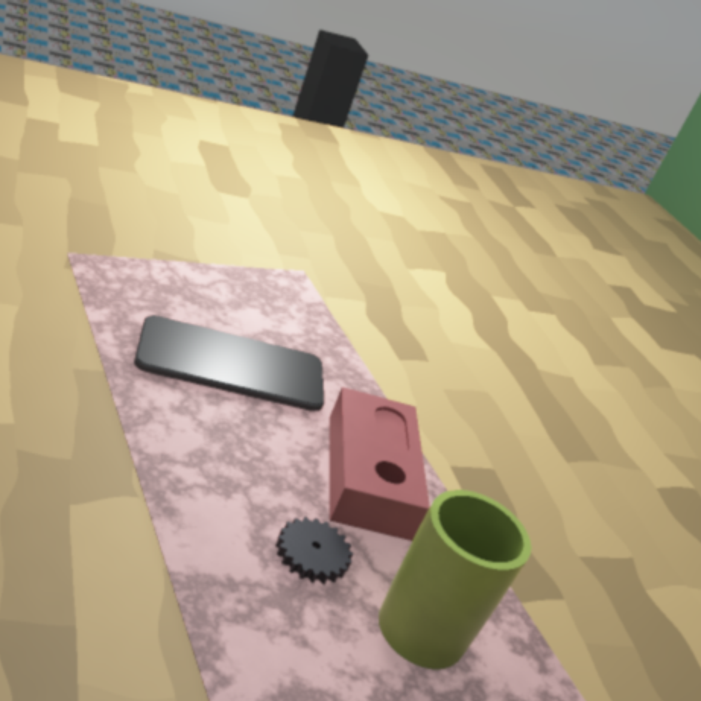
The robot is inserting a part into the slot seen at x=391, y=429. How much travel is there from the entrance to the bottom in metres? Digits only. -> 0.004
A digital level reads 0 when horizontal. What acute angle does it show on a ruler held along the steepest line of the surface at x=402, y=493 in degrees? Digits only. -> 1
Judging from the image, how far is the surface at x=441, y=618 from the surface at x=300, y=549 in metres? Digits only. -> 0.106
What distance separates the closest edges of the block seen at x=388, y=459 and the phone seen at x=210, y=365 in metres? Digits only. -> 0.009
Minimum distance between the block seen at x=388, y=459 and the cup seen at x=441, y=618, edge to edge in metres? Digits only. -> 0.048
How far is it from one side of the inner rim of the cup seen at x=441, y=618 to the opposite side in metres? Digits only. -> 0.052
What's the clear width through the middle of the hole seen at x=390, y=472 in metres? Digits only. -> 0.023
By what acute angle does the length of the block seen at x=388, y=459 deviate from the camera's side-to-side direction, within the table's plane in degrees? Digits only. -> 89
